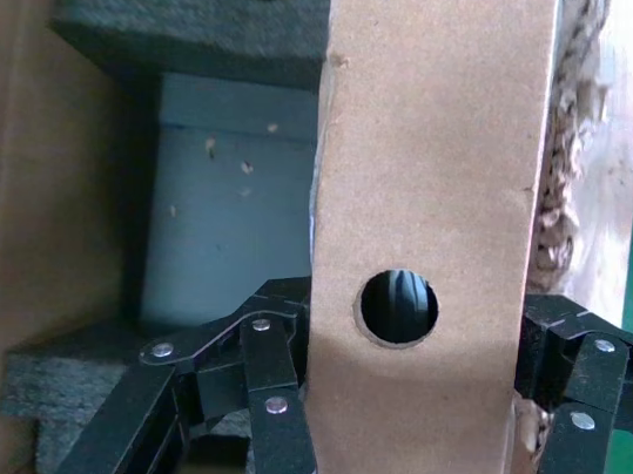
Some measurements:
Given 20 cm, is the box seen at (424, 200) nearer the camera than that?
yes
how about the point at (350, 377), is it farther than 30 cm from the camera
no
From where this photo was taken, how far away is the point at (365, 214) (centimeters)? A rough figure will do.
12
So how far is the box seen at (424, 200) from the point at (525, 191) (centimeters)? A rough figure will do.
2
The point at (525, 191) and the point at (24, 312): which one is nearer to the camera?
point at (525, 191)
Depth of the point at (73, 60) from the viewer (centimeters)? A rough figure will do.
39
